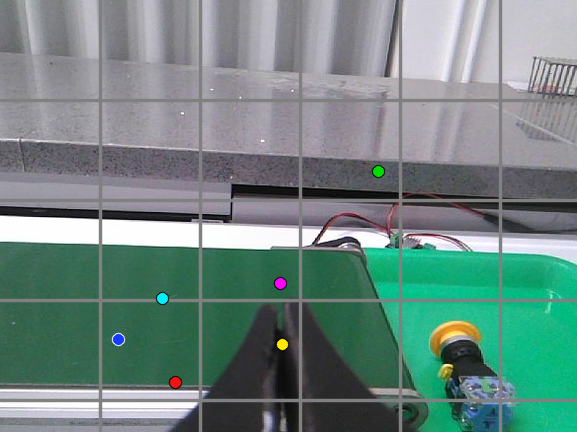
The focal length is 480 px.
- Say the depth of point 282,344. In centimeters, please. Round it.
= 9
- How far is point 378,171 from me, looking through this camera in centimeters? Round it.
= 50
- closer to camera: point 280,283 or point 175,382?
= point 175,382
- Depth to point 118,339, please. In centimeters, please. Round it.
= 28
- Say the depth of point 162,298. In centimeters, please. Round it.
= 31
